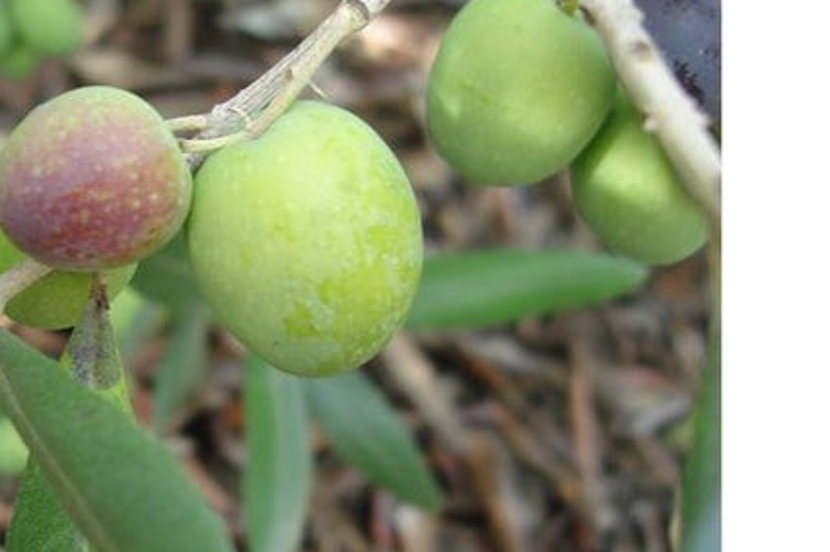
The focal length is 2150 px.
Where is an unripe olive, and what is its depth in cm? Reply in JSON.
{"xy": [308, 241], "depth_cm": 17.2}
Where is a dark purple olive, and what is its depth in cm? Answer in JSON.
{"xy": [683, 18], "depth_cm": 18.5}
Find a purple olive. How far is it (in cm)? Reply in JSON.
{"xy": [92, 181], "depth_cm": 17.0}
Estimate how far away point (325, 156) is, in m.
0.17
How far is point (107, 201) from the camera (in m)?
0.17
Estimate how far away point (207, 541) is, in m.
0.16
